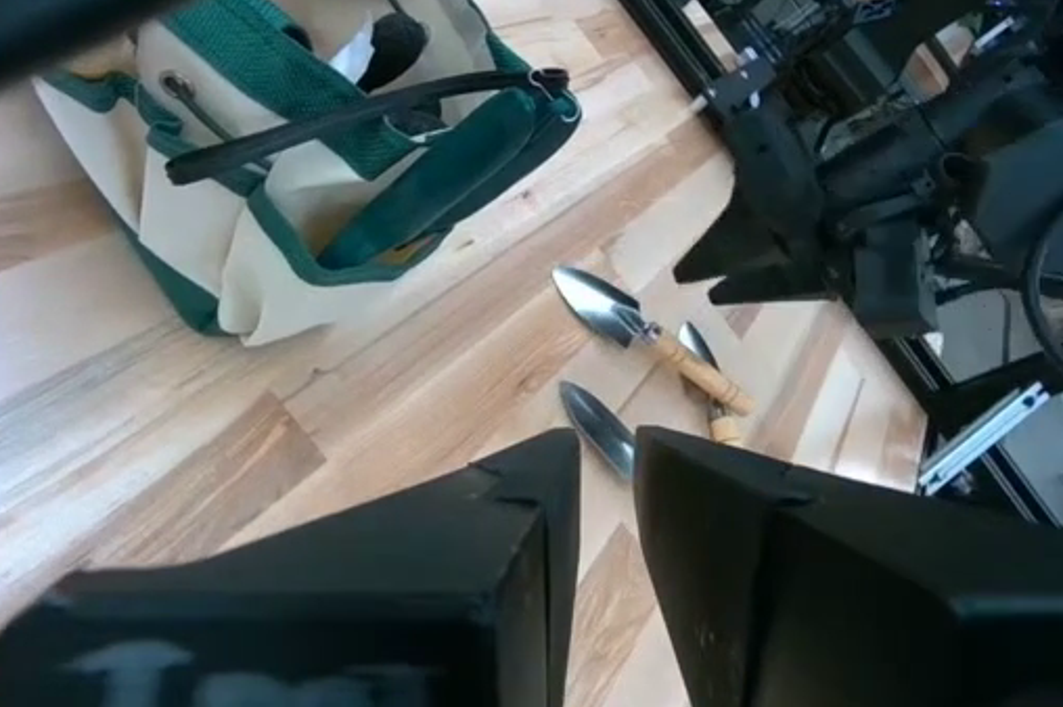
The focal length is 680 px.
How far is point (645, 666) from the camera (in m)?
0.360
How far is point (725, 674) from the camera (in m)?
0.074
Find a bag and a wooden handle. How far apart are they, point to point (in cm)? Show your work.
Bag: at (283, 220), depth: about 22.2 cm
Wooden handle: at (697, 371), depth: about 48.8 cm
Gap in the image plane: about 20.4 cm
Depth gap = 48.8 - 22.2 = 26.6 cm
Distance = sqrt(gap in the image plane^2 + depth gap^2) = sqrt(20.4^2 + 26.6^2) = 33.5 cm
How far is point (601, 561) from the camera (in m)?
0.370
